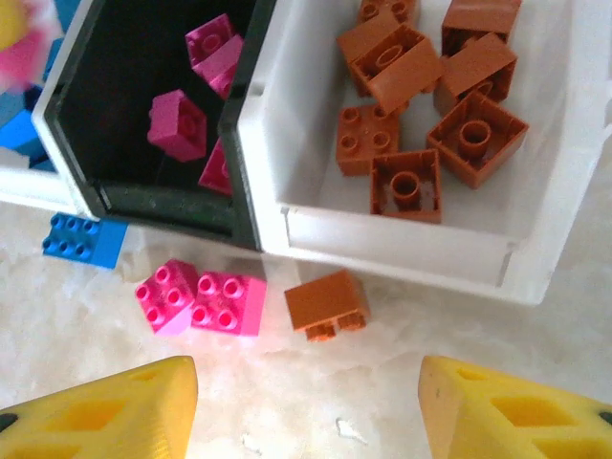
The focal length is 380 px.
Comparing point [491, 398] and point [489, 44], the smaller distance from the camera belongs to point [491, 398].
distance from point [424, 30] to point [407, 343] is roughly 17.8 cm
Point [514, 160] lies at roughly 18.3 cm from the camera.
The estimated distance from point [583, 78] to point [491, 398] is 10.0 cm.
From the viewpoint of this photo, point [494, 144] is 17.6 cm away.
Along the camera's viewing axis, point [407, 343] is 18.0 cm out.
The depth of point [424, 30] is 22.0 cm.
